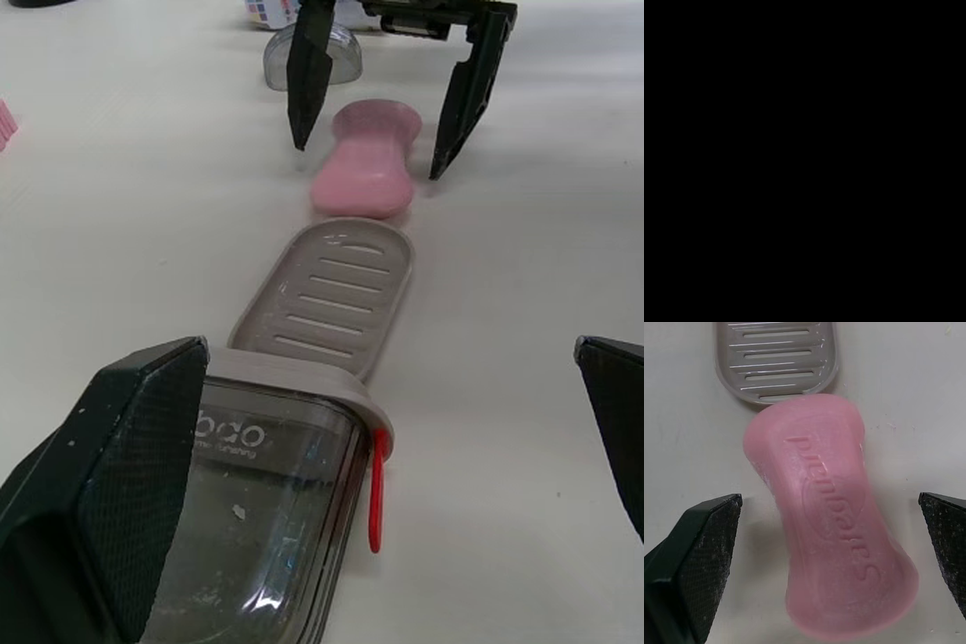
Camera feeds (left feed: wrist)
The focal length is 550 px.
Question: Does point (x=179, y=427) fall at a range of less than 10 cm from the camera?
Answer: Yep.

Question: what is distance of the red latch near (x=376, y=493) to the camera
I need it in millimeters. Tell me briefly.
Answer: The depth of the red latch near (x=376, y=493) is 155 mm.

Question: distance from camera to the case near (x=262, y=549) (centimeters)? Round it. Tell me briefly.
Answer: The depth of the case near (x=262, y=549) is 14 cm.

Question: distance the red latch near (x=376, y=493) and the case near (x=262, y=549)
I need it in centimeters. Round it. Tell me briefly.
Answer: The distance from the red latch near (x=376, y=493) to the case near (x=262, y=549) is 4 cm.

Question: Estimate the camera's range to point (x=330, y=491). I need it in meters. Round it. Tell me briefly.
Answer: Point (x=330, y=491) is at a depth of 0.15 m.

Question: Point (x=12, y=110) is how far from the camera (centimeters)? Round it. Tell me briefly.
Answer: The estimated depth of point (x=12, y=110) from the camera is 42 cm.

